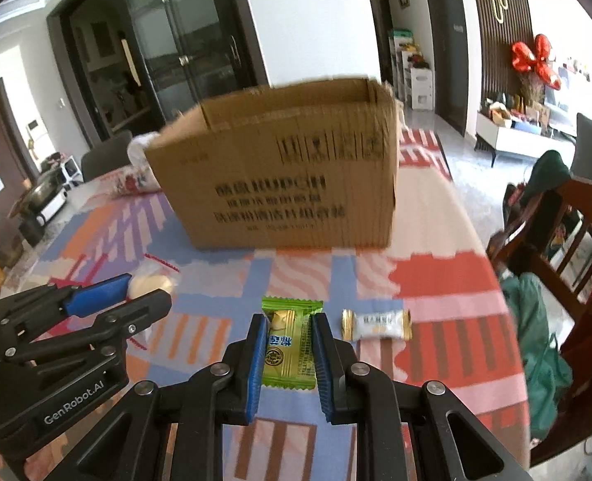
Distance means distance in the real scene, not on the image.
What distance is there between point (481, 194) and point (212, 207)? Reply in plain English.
The 3D distance between point (481, 194) and point (212, 207) comes to 179.3 cm.
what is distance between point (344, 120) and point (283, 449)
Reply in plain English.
In the real scene, point (344, 120) and point (283, 449) are separated by 23.7 cm, point to point.
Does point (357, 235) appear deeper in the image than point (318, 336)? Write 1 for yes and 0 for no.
1
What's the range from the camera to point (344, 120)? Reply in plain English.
The distance from the camera to point (344, 120) comes out to 16.5 cm.
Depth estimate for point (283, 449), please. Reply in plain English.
The range from the camera to point (283, 449) is 13.4 cm.
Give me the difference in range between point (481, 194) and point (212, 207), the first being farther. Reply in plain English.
Along the viewing axis, point (481, 194) lies beyond point (212, 207) by 114.0 cm.
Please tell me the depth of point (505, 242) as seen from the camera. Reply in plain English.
Along the camera's viewing axis, point (505, 242) is 27.1 cm out.
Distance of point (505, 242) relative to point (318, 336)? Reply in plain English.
The straight-line distance between point (318, 336) and point (505, 242) is 34.4 cm.
